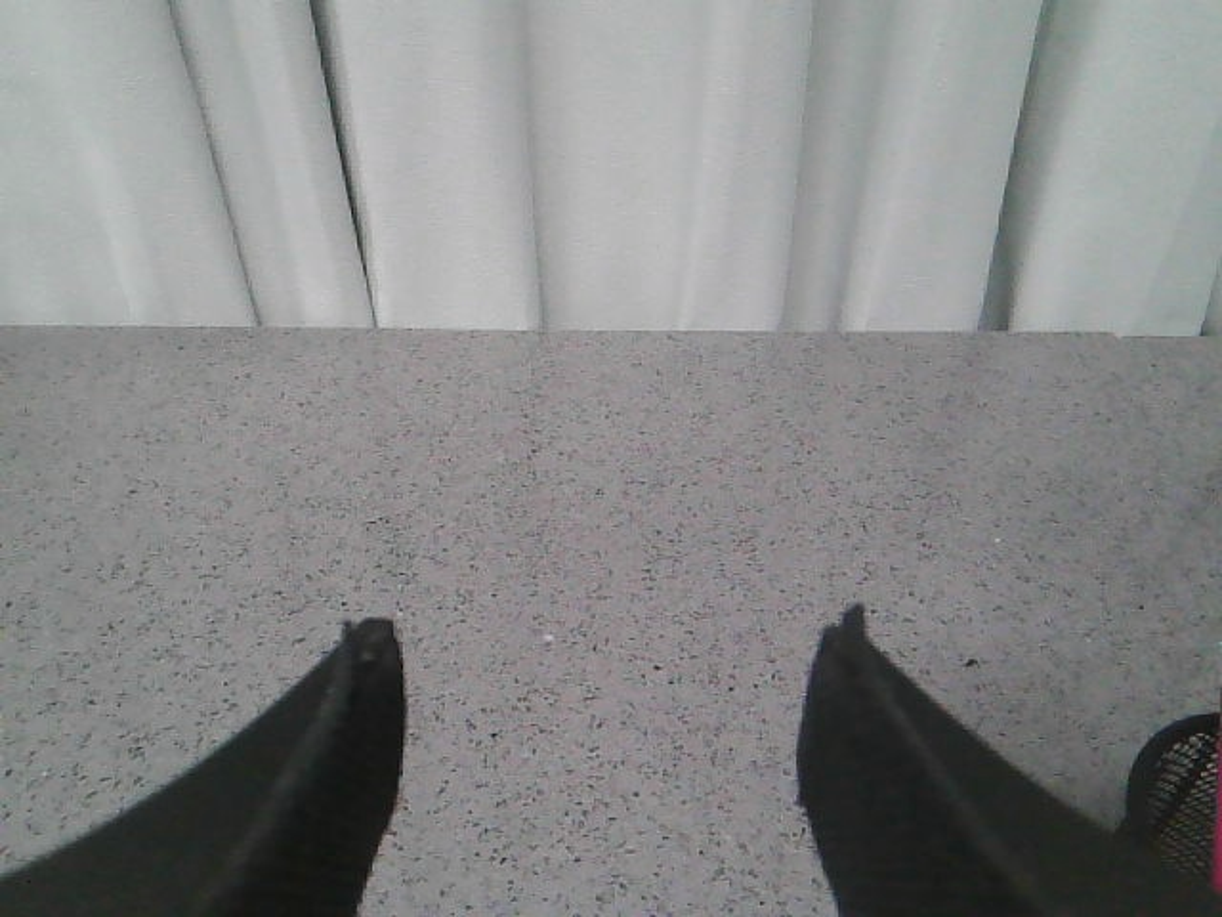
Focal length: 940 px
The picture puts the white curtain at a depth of 57.2 centimeters.
